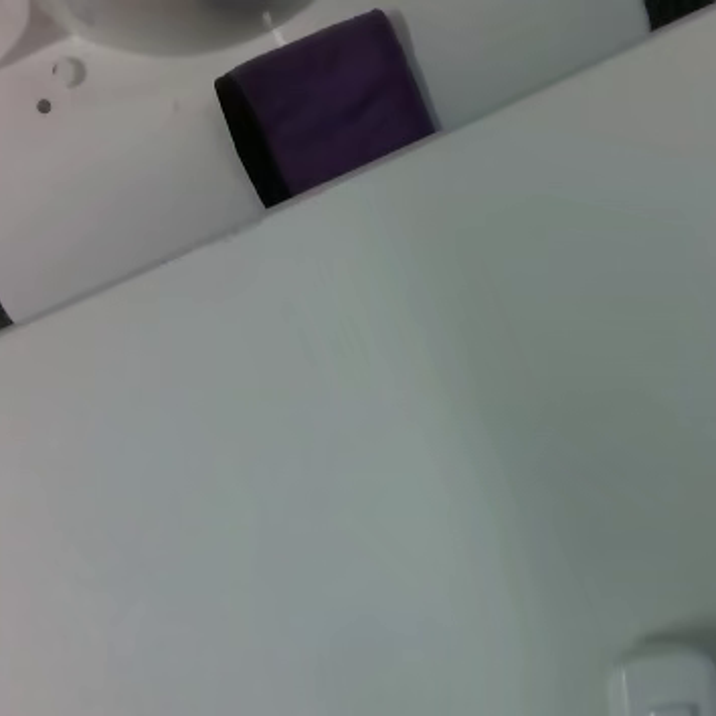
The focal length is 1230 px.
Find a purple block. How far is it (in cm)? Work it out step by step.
Pixel: (328, 102)
Opposite edges: (236, 144), (410, 68)
Span in the image = √((410 - 236)² + (144 - 68)²) = 190 px
Real span ≈ 11.1 cm
Depth = focal length · real span / span in the image = 1230 · 11.1 / 190 = 71.9 cm
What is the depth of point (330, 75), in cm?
71.3
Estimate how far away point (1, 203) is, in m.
0.76
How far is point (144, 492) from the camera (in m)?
0.20
